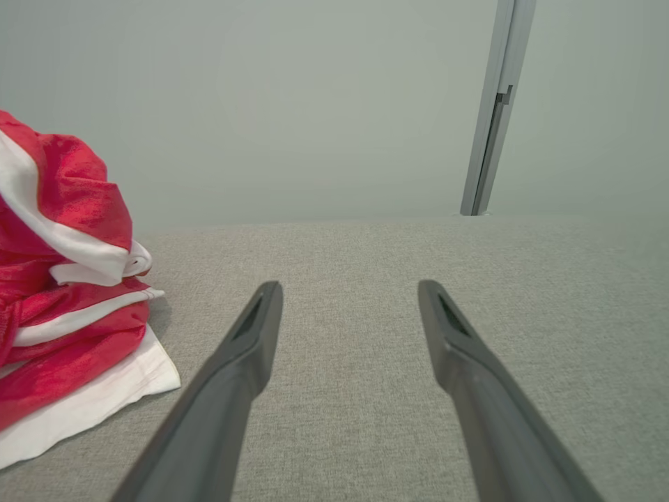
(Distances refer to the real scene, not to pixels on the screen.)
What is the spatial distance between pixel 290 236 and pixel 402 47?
422 mm

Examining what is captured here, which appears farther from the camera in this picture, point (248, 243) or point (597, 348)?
point (248, 243)

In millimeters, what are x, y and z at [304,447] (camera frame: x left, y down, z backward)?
(17, 108, -181)

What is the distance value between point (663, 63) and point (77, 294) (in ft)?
3.172

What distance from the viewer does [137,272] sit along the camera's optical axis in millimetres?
245

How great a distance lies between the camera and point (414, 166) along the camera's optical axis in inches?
27.46

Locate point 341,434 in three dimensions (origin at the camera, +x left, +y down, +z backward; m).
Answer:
(-0.004, 0.104, -0.187)

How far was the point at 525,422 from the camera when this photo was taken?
0.058 m

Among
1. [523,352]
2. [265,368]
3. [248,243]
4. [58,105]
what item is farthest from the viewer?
[58,105]

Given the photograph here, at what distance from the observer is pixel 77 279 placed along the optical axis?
217 millimetres

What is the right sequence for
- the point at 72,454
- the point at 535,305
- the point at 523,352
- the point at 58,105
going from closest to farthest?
the point at 72,454 → the point at 523,352 → the point at 535,305 → the point at 58,105

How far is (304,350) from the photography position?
240 mm

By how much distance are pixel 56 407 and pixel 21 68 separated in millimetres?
663

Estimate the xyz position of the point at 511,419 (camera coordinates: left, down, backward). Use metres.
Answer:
(-0.033, 0.031, -0.059)

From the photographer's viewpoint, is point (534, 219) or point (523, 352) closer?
point (523, 352)

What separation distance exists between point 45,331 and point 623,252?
0.512 metres

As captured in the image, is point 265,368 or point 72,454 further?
point 72,454

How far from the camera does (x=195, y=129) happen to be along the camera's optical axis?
651 mm

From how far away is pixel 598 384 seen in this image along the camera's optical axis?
0.666 feet

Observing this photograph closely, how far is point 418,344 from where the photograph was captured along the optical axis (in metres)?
0.239

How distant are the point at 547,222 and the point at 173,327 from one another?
443mm

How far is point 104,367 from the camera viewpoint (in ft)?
0.737

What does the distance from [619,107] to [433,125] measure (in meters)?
0.386
